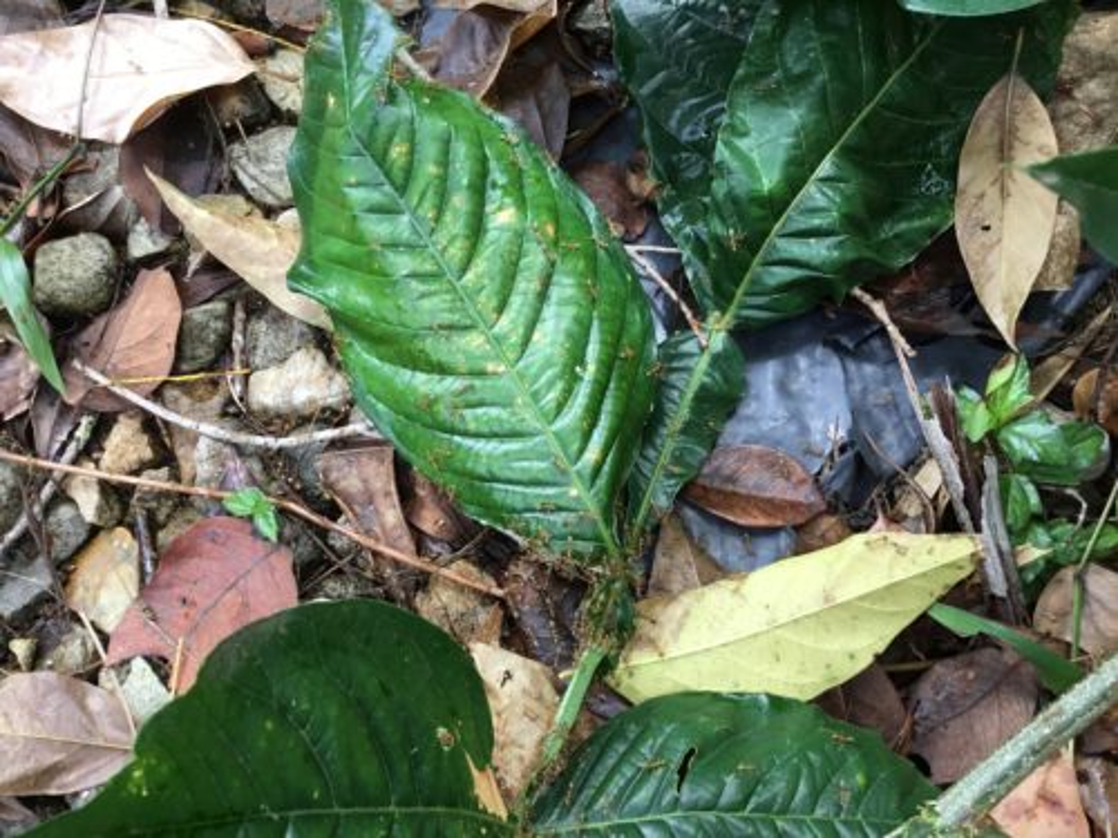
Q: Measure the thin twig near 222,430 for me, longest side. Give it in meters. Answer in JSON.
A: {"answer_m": 0.102}
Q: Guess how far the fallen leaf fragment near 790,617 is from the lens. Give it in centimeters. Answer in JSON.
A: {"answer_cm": 55.4}
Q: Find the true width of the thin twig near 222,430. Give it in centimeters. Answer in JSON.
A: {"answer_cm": 0.5}
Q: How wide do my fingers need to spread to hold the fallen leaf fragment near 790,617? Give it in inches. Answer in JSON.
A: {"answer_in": 1.7}
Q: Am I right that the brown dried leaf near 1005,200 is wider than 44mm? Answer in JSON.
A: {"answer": false}
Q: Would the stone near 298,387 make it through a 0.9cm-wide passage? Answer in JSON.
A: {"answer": false}
